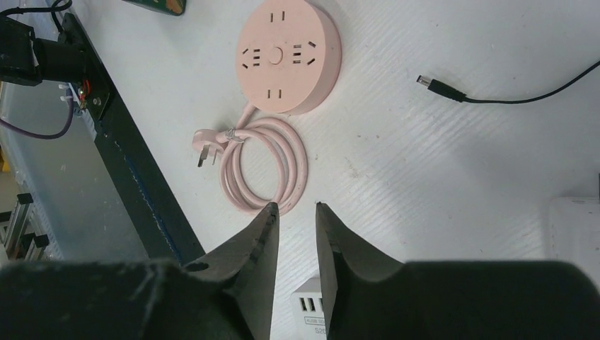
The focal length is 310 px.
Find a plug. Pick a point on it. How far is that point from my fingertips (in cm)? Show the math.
Where the fingertips would meet: at (297, 209), depth ≈ 14.9 cm
Plug: at (206, 144), depth ≈ 33.0 cm
Ahead = object depth − fingertip depth = 33.0 − 14.9 = 18.1 cm
Right of the fingertips ≈ -10.0 cm
Down from the fingertips ≈ -4.8 cm
Distance = √(ahead² + right² + down²) = √(18.1² + (-10.0)² + (-4.8)²) = 21.2 cm
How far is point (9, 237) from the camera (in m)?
0.85
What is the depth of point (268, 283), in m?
0.11
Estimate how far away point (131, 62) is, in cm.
44.2
